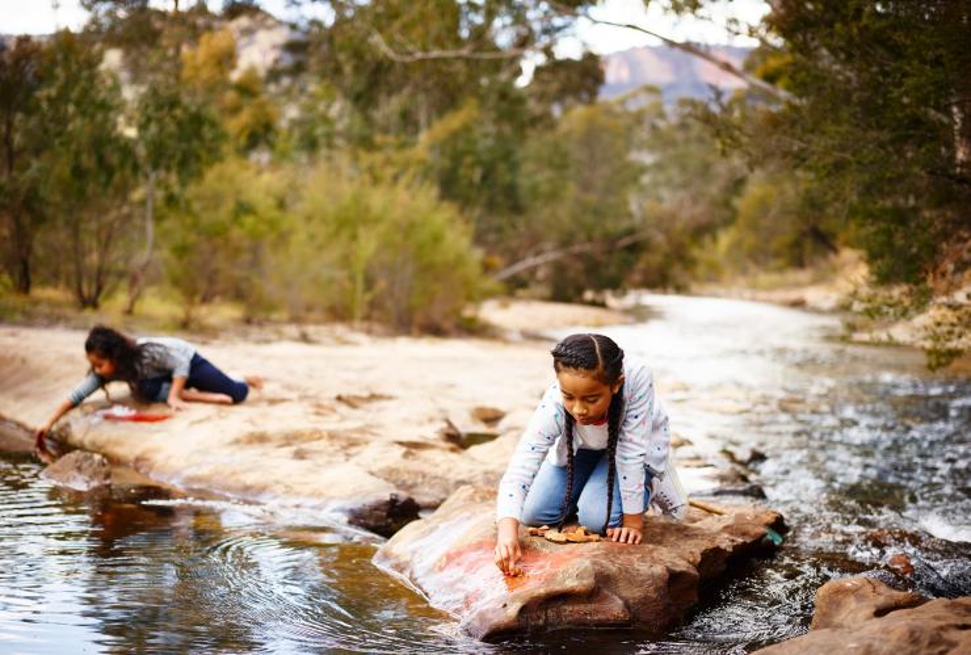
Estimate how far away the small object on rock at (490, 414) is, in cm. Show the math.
Edge pixels: (470, 410), (504, 417)
True span ~ 33.5 cm
Span in pixels = sqrt((504 - 470)**2 + (417 - 410)**2) = 35 px
Focal length ~ 1000 px
Distance = focal length * true span / span in pixels = 1000 * 33.5 / 35 = 957.1 cm
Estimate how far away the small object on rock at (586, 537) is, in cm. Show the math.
Edge pixels: (566, 537), (601, 537)
True span ~ 15.5 cm
Span in pixels = 601 - 566 = 35 px
Distance = focal length * true span / span in pixels = 1000 * 15.5 / 35 = 442.9 cm
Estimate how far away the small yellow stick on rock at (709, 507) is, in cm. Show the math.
Edge pixels: (688, 500), (725, 514)
True span ~ 21.9 cm
Span in pixels = sqrt((725 - 688)**2 + (514 - 500)**2) = 40 px
Distance = focal length * true span / span in pixels = 1000 * 21.9 / 40 = 547.5 cm
